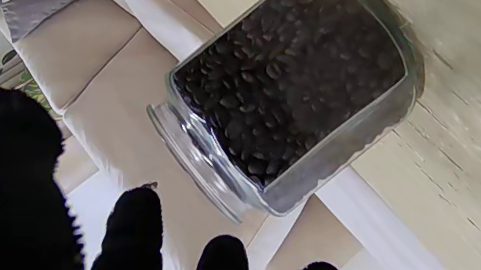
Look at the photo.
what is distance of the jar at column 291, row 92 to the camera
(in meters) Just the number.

0.227

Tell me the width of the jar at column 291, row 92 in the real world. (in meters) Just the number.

0.142

